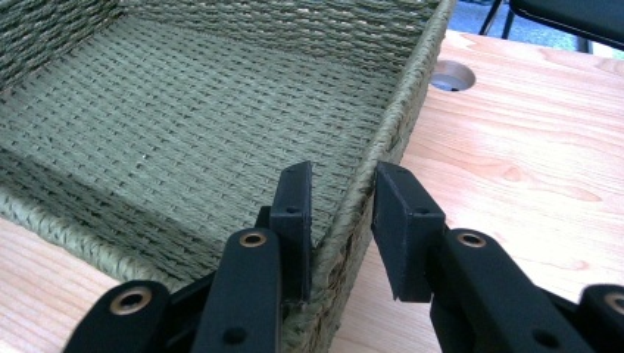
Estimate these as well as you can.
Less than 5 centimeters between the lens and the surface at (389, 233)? no
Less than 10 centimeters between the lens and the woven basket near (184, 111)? no
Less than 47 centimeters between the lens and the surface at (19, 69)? yes
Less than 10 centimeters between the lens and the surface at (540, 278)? no
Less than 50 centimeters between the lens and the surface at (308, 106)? yes
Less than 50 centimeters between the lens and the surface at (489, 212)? yes
